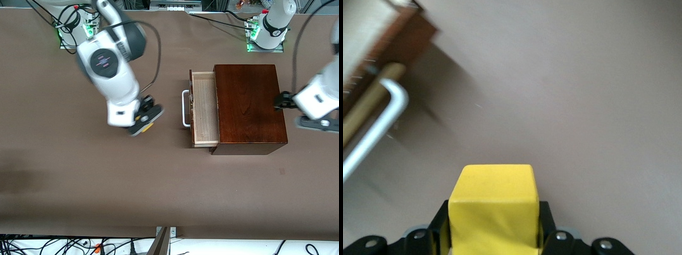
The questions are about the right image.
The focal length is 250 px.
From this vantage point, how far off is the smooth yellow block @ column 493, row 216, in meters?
Around 0.132 m
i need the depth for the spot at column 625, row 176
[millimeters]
Around 412 mm
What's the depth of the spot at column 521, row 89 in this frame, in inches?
Around 16.4 in
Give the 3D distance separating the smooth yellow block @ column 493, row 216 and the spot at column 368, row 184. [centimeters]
Around 40.2 cm
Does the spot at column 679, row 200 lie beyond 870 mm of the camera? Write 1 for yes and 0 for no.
0
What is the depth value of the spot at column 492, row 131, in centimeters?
Around 42.2 cm
